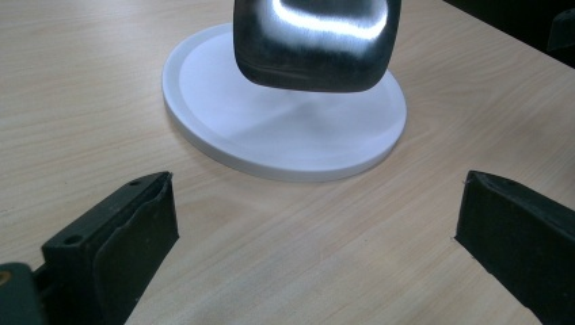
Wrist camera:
Please report the distance between the lens and the surface at [410, 113]. Answer in millimeters. -> 272
Find which of the surface at [368, 190] and the surface at [376, 301] lies farther from the camera. -> surface at [368, 190]
How far away from the viewer does the blade at [315, 41] sit? Answer in millimeters. -> 156
Can you tell how much farther the camera is from the surface at [152, 41] than from the surface at [292, 107]? Answer in millimeters. -> 48
Please determine how far apart the blade at [315, 41] and the surface at [410, 113] are. Answer in millimeters. -> 154
Depth estimate for the surface at [308, 133], please. Answer in millimeters. -> 217
